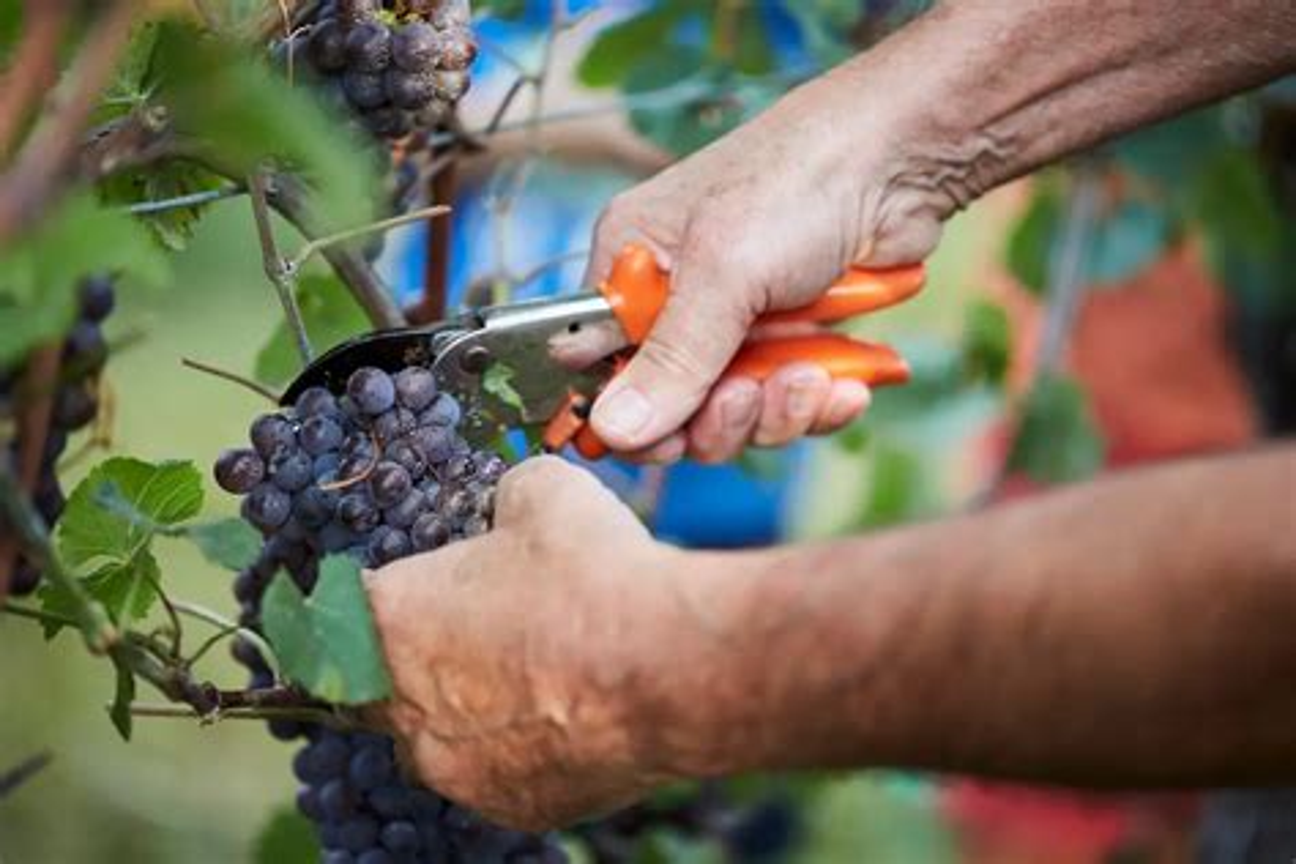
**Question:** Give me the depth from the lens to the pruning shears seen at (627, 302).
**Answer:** 114.3cm

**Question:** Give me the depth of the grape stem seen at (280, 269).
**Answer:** 104.1cm

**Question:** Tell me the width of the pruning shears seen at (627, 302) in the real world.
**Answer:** 6.5cm

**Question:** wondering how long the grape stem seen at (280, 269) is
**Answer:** 6.0cm

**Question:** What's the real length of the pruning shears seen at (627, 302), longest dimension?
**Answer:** 21.0cm

